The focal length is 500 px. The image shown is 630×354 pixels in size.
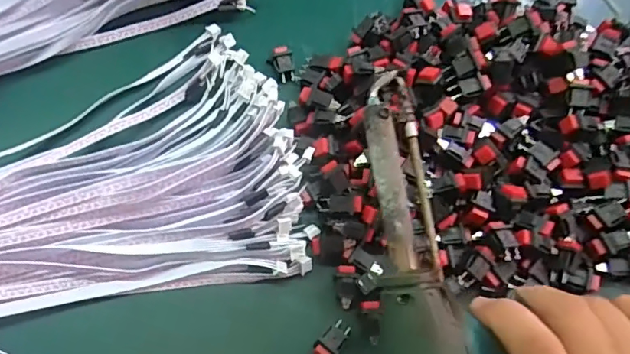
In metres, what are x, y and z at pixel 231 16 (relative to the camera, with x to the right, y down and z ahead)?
(-0.064, -0.120, 0.380)

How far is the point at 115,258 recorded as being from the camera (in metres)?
0.285

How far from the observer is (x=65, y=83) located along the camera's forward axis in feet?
1.136

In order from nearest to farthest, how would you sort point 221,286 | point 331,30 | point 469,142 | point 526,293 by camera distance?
point 526,293 → point 221,286 → point 469,142 → point 331,30

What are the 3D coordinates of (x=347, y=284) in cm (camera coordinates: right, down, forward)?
(1.8, 6.5, 29.8)

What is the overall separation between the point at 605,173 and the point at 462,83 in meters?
0.098

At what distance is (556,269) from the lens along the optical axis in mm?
317

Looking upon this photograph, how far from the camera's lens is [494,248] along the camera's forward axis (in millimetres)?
307

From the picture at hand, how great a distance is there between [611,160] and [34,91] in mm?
387

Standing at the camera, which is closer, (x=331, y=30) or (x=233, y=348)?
(x=233, y=348)

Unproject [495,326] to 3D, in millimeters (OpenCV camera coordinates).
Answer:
(82, 70, 240)

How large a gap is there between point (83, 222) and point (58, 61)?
0.471ft

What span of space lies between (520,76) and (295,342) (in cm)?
22.7

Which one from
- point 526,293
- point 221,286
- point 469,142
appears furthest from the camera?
point 469,142

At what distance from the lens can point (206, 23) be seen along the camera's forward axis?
0.372m

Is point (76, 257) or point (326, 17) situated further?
point (326, 17)

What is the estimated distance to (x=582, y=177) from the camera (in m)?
0.332

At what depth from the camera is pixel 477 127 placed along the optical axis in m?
0.336

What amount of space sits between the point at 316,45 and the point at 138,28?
133 mm

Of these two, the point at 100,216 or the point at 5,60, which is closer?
the point at 100,216

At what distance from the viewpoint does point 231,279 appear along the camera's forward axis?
0.970ft

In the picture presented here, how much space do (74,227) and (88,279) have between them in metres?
0.034

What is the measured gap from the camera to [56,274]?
279mm
